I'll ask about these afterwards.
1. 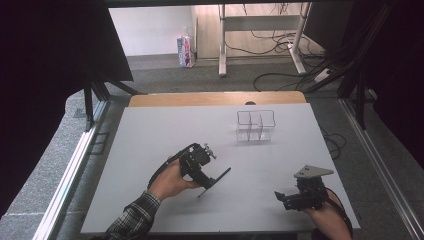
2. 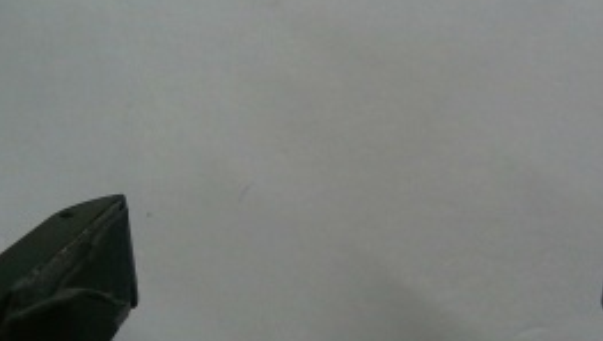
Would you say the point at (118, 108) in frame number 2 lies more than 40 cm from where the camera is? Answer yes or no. no
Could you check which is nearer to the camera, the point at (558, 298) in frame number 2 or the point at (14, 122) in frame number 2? The nearer one is the point at (558, 298) in frame number 2.
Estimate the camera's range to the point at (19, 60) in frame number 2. The depth is 19.6 cm.
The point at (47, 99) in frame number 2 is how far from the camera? The depth is 18.7 cm.
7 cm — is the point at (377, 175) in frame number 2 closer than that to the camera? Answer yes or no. no
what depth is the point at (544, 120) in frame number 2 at Roughly 17.0 cm.
